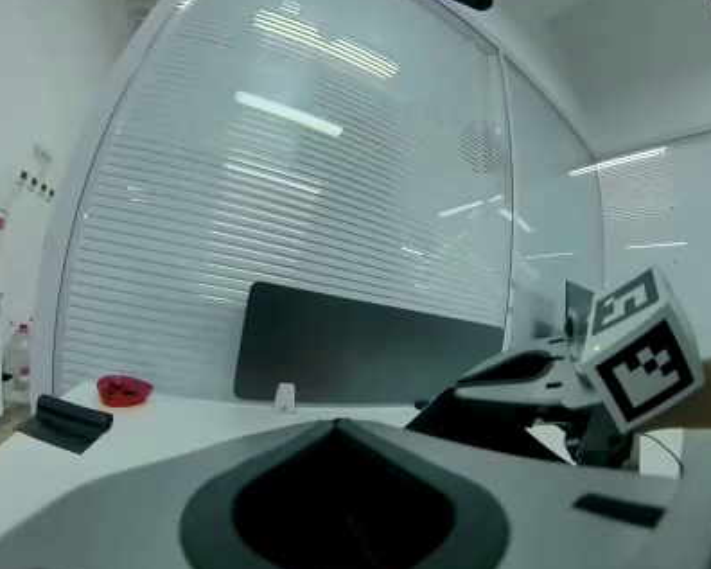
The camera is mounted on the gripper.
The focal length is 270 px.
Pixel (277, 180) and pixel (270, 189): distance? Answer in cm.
2.7 centimetres

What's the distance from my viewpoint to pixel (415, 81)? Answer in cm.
76.5 centimetres

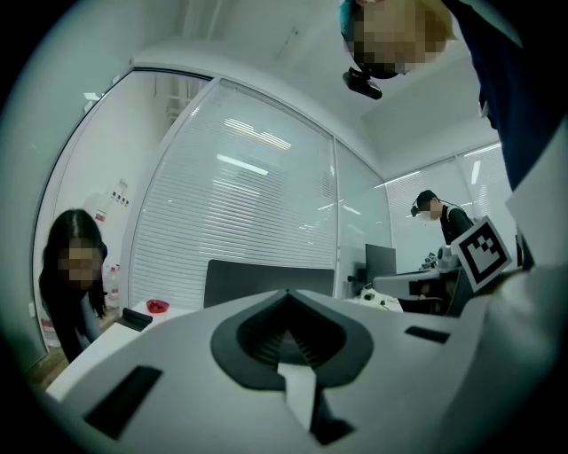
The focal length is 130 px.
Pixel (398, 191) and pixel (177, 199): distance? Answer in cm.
249.4 centimetres

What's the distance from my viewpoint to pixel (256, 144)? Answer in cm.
78.4 centimetres

